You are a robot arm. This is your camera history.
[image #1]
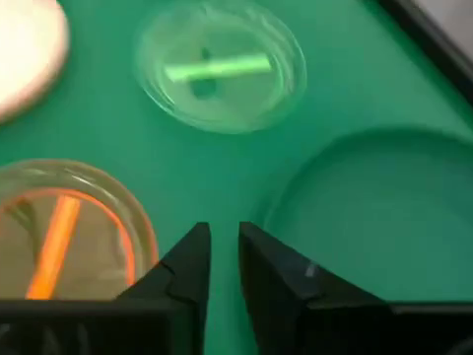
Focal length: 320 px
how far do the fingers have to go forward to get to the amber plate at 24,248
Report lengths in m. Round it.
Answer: 0.09 m
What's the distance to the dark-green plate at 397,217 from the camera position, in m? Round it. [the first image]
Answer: 0.25 m
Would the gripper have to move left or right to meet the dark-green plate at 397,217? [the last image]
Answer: Right
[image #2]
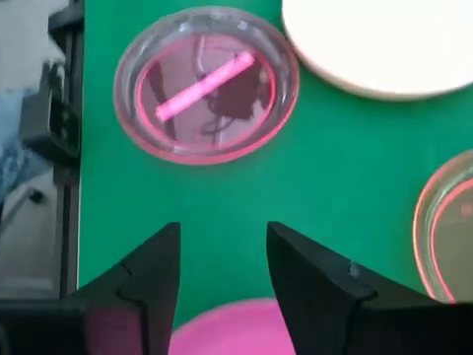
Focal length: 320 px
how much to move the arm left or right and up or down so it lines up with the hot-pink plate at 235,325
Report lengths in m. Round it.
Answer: 0.02 m to the right, 0.11 m down
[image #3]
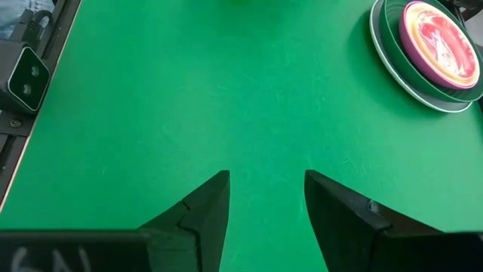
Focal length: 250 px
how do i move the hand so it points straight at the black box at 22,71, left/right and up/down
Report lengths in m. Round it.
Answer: 0.18 m to the left, 0.04 m up
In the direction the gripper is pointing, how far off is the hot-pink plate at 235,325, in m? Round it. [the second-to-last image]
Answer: 0.07 m
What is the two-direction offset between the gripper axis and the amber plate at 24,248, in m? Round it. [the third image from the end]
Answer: 0.13 m to the left, 0.07 m down
